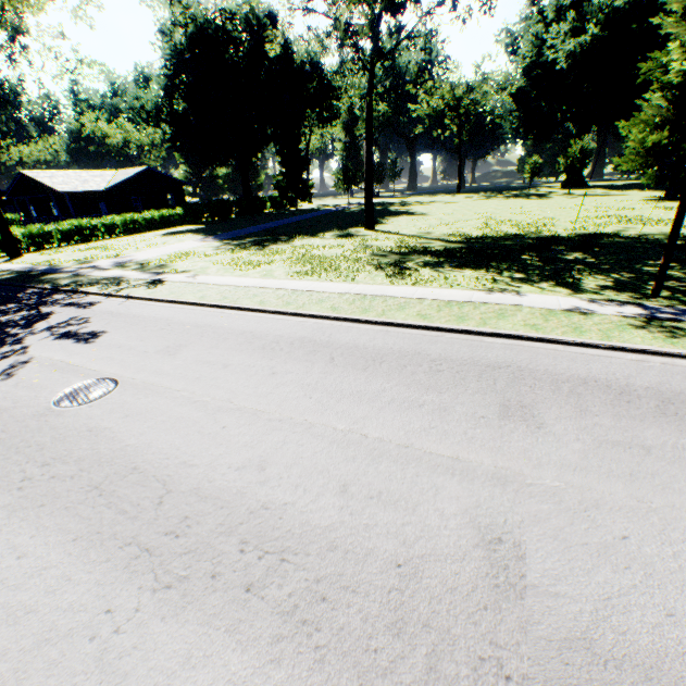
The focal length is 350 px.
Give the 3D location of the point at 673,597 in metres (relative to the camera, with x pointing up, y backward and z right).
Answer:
(-2.29, -3.14, 2.97)

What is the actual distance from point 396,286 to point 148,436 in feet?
29.6

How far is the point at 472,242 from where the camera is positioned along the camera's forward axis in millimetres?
19279

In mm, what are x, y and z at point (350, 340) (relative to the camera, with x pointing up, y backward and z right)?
(57, -8633, 192)

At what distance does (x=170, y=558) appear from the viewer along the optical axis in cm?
380

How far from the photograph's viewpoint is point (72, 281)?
16.7 metres

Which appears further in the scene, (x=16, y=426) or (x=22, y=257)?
(x=22, y=257)

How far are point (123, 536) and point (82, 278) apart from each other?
17.4 m

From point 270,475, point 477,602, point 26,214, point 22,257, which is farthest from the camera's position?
point 26,214

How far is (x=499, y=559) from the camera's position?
3.55 metres

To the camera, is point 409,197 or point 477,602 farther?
point 409,197

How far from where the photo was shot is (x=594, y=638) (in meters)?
2.91

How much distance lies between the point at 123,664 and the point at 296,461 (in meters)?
2.57

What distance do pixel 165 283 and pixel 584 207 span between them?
3494cm

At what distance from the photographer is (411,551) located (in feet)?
12.1

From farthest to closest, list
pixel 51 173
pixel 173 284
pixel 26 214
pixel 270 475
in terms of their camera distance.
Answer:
1. pixel 26 214
2. pixel 51 173
3. pixel 173 284
4. pixel 270 475

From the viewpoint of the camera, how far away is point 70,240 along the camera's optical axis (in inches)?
1227

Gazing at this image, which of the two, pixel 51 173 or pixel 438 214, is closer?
pixel 438 214

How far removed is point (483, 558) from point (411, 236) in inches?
829

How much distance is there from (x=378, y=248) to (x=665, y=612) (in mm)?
18261

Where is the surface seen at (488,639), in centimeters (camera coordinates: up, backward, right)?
(-251, -295, 123)

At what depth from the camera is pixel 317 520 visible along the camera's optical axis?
13.4 ft

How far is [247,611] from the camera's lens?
3275mm
